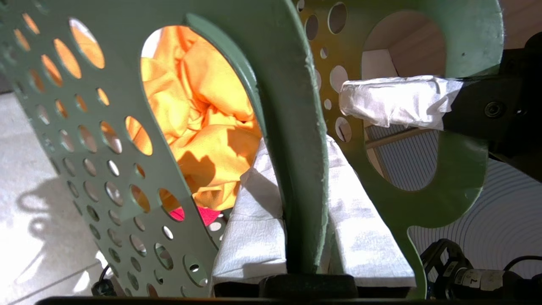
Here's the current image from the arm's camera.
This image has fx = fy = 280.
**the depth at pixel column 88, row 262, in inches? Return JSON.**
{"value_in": 23.4}

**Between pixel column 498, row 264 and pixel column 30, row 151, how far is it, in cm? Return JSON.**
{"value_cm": 116.2}

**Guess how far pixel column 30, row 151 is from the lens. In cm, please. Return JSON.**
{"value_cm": 59.2}

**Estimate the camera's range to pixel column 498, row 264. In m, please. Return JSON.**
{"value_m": 0.715}

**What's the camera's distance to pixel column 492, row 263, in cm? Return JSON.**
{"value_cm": 72.5}

